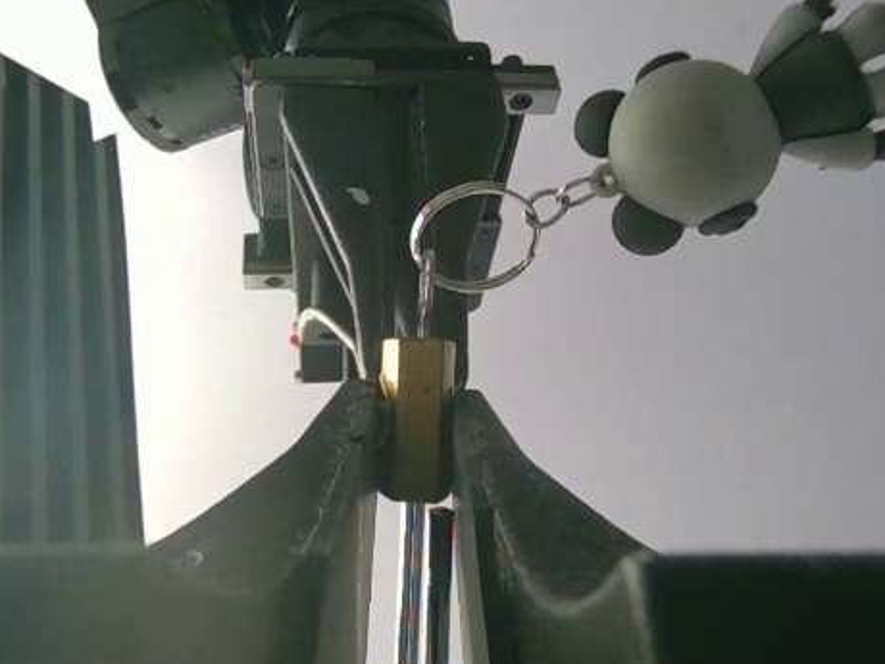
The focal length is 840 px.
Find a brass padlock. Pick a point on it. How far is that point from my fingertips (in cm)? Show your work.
Where the fingertips would meet: at (414, 397), depth: about 14.9 cm
Brass padlock: at (416, 387), depth: about 12.8 cm
Ahead = object depth - fingertip depth = 12.8 - 14.9 = -2.1 cm
Right of the fingertips: about 0.1 cm
Down from the fingertips: about -0.4 cm
Total distance = sqrt(ahead^2 + right^2 + down^2) = sqrt((-2.1)^2 + 0.1^2 + (-0.4)^2) = 2.1 cm
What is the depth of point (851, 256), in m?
0.72
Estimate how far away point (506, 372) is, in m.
0.81
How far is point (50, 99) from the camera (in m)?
2.80
